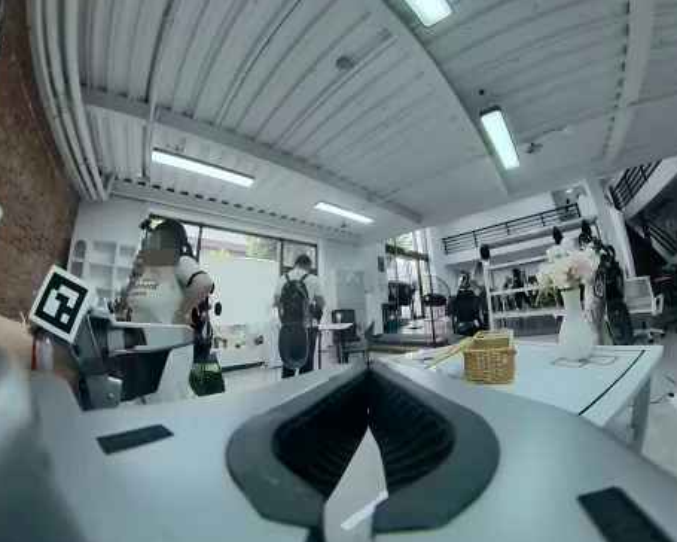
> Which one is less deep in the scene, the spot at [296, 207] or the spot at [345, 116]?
Going with the spot at [345, 116].
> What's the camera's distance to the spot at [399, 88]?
1.64 meters or so.
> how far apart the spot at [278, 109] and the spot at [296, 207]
That's roughly 2.29 meters.
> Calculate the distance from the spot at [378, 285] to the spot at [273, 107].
The distance is about 4.50 meters.
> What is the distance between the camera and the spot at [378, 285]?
The depth is 5.58 meters.
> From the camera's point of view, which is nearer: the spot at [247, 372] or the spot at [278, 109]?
The spot at [278, 109] sits closer.
